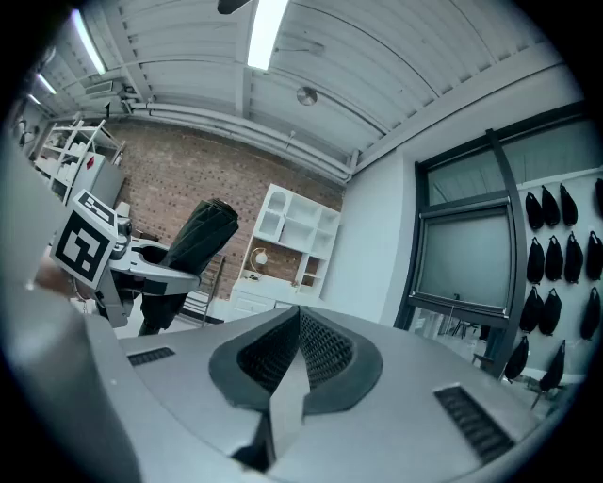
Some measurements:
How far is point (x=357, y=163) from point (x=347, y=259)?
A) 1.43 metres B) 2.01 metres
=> A)
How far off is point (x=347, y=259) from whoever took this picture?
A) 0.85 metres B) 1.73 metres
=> B)
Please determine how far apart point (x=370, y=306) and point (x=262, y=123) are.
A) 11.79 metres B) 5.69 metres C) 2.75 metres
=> C)
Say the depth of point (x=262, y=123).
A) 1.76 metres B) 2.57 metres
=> A)
